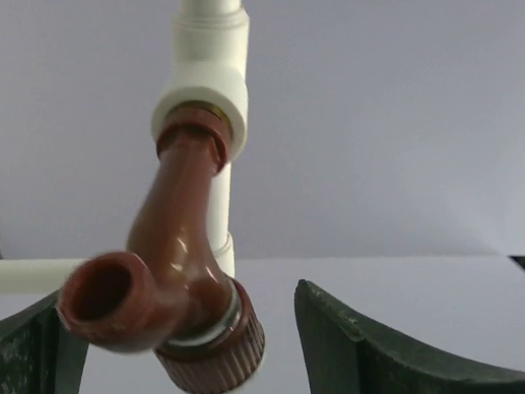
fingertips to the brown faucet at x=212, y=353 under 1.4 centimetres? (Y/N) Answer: N.
